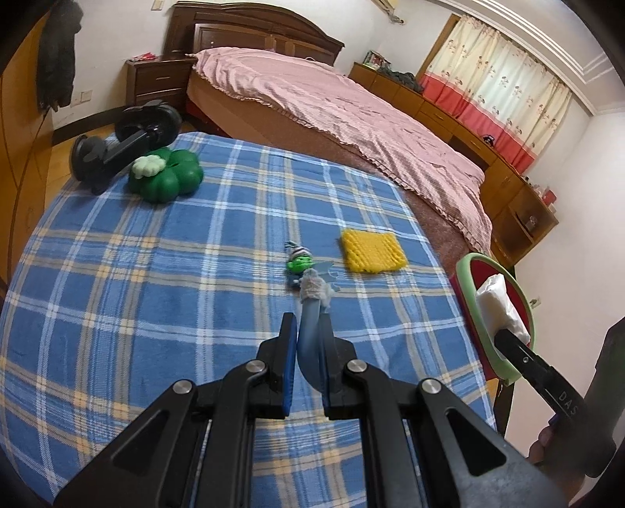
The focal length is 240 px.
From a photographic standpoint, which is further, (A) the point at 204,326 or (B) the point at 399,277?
(B) the point at 399,277

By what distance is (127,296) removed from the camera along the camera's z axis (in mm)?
156

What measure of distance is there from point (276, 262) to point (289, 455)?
0.568 ft

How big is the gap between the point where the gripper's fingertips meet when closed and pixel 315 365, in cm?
3.4

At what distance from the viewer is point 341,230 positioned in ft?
0.983

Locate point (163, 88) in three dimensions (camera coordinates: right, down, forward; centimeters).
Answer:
(-95.8, -111.5, 104.8)

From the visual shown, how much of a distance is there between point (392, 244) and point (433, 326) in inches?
4.55

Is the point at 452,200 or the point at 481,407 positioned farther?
the point at 452,200

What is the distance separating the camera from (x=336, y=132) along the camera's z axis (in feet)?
2.723

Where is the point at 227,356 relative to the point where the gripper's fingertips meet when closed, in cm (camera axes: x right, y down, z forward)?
(-6.2, 3.8, 3.2)

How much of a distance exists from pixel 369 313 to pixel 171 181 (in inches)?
9.93

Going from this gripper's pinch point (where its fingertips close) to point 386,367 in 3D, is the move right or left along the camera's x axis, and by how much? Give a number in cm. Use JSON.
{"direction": "right", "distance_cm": 7.2}

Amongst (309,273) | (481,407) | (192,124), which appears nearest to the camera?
(309,273)

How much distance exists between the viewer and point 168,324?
0.159 m

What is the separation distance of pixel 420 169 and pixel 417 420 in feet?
2.907

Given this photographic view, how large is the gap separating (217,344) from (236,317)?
2.8 cm

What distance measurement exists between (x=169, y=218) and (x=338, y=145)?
0.750 m

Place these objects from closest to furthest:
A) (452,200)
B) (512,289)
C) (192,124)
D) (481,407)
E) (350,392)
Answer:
(350,392), (481,407), (512,289), (452,200), (192,124)

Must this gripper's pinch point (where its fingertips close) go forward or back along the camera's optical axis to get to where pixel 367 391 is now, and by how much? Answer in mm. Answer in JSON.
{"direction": "back", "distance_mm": 64}

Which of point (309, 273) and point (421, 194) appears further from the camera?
point (421, 194)

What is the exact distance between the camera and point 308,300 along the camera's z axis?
0.403ft

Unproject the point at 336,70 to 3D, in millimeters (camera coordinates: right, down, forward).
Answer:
(287, -2051, 2025)

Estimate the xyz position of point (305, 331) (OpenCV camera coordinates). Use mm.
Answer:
(-2, 34, 109)

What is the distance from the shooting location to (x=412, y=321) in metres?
0.246

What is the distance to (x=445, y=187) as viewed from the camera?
2.388 ft

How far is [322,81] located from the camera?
1520mm

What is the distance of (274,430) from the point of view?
138 millimetres
